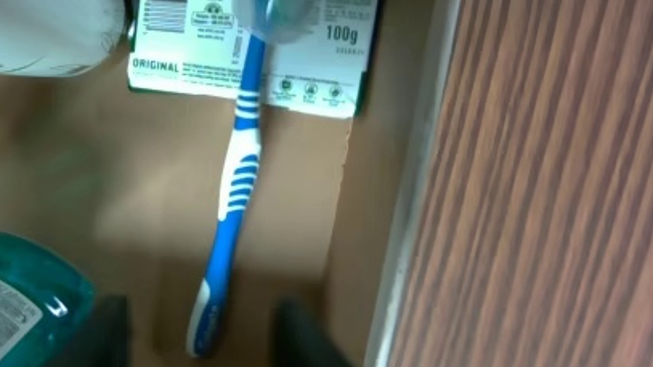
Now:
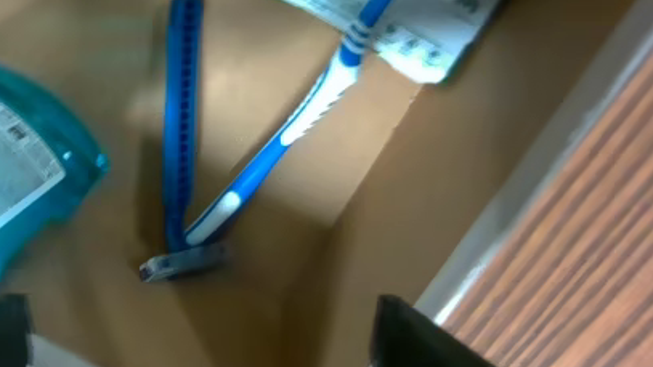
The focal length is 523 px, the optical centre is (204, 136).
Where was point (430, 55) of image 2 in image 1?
[334, 93]
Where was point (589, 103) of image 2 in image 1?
[424, 111]
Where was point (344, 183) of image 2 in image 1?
[317, 231]
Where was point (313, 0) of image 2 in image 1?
[208, 84]
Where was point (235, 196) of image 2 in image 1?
[206, 284]
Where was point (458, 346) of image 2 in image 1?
on the gripper
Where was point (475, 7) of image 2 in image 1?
[355, 38]
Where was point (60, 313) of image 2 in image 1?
out of view
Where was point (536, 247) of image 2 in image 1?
[531, 233]
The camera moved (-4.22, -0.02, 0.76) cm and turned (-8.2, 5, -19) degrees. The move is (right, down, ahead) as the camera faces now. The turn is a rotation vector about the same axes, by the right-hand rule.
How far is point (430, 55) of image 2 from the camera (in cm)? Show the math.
Same point in image 1: (334, 93)
Lens distortion: small
Corrected for the turn = (334, 93) rotated by (8.2, -5, 19) degrees = (308, 57)
Parallax in x = 308 - 430 = -122 px
Pixels from centre = 308 - 204 = 104 px
Depth = (focal length * move right - pixels from centre * move ahead) / parallax = (523 * (-4.22) - 104 * 0.76) / (-122) = (-2207.06 - 79.04) / (-122) = -2286.1 / (-122) = 18.7 cm
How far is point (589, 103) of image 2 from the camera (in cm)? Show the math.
Same point in image 1: (424, 111)
Lens distortion: small
Corrected for the turn = (424, 111) rotated by (8.2, -5, 19) degrees = (383, 103)
Parallax in x = 383 - 589 = -206 px
Pixels from centre = 383 - 204 = 179 px
Depth = (focal length * move right - pixels from centre * move ahead) / parallax = (523 * (-4.22) - 179 * 0.76) / (-206) = (-2207.06 - 136.04) / (-206) = -2343.1 / (-206) = 11.4 cm
